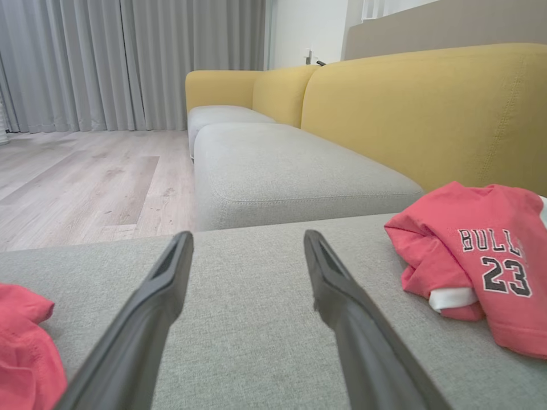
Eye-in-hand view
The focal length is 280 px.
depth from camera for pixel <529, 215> 292mm
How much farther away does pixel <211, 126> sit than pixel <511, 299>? 1228mm
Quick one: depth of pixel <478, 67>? 679mm
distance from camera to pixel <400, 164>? 886mm
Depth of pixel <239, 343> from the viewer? 200mm
